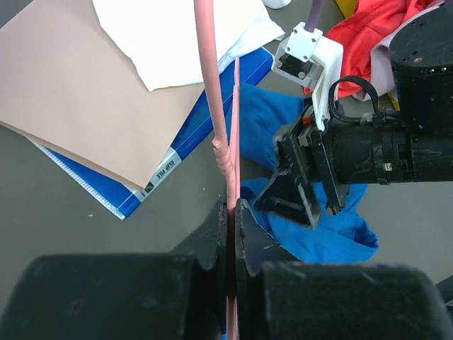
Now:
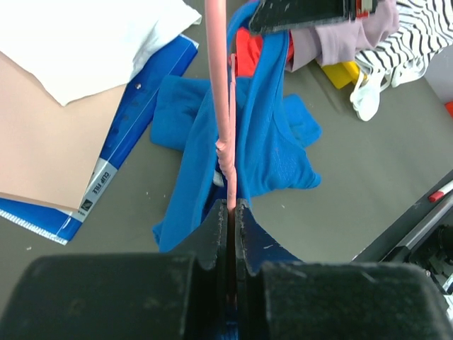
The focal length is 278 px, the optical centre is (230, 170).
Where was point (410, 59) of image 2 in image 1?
out of view
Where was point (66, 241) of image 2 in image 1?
[123, 217]
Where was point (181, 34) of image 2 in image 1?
[262, 46]
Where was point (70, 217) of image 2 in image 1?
[132, 195]
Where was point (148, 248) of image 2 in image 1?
hidden
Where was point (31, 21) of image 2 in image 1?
[139, 14]
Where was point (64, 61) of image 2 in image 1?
[158, 52]
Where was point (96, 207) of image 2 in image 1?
[156, 191]
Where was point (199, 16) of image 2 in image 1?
[283, 33]
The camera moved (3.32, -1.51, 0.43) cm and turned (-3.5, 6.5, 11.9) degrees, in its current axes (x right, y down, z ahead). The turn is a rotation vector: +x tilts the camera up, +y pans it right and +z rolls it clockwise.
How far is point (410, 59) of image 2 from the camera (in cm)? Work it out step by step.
Same point in image 1: out of view, so can't triangulate
Estimated depth ~ 49.2 cm
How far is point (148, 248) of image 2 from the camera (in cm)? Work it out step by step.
Same point in image 1: hidden, so can't triangulate
Estimated depth ~ 32.0 cm
